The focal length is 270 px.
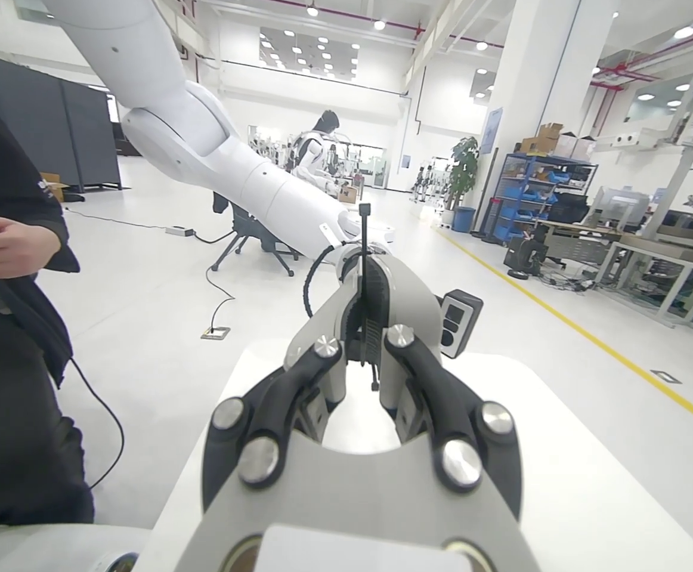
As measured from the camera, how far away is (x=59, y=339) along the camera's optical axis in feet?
2.26

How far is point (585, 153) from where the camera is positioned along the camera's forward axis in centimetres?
398.7

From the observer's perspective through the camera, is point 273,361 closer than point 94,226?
Yes

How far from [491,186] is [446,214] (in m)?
1.03

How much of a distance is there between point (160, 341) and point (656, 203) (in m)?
5.27

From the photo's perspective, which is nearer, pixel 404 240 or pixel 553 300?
pixel 553 300

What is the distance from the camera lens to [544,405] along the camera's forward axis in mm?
474

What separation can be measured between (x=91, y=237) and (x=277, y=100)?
5386 millimetres

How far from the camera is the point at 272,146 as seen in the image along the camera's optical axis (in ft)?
19.77

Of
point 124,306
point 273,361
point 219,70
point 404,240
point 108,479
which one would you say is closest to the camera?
point 273,361

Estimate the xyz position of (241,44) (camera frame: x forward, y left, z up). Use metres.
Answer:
(5.955, 2.392, 5.549)

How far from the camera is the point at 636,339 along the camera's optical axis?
217.9 cm

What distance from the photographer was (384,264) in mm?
119

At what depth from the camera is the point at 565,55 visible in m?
3.90

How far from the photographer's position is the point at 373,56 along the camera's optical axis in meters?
5.96

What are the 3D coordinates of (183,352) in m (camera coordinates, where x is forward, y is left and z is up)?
(1.486, 0.860, -0.349)

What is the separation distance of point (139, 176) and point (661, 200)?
8162 millimetres

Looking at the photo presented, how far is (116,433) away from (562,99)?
6.61 metres

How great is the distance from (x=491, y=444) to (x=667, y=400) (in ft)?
8.22

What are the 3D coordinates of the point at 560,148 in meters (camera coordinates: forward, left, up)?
(3.960, -3.468, 2.231)

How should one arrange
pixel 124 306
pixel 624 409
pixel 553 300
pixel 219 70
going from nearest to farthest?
pixel 624 409 < pixel 124 306 < pixel 553 300 < pixel 219 70

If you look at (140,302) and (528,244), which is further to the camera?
(528,244)

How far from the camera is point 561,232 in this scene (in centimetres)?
338.2
